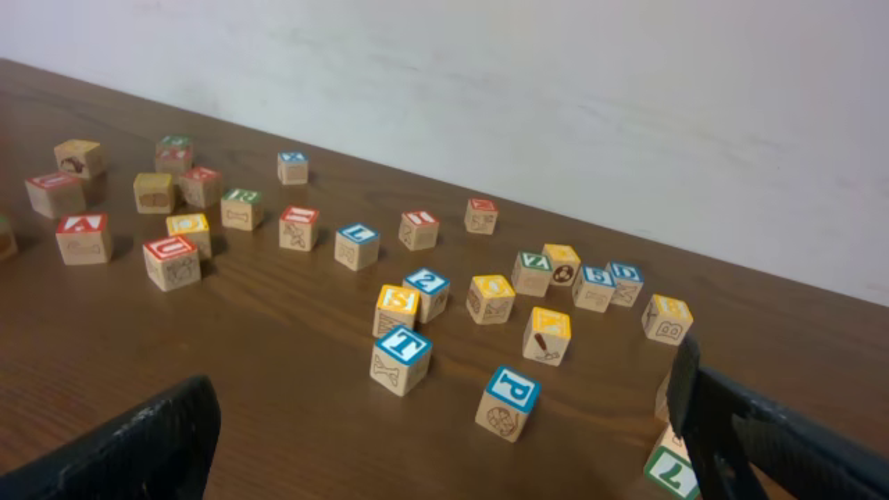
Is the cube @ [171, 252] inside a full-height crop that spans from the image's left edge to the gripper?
Yes.

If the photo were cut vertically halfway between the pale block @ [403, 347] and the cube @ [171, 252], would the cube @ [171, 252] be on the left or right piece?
Left.

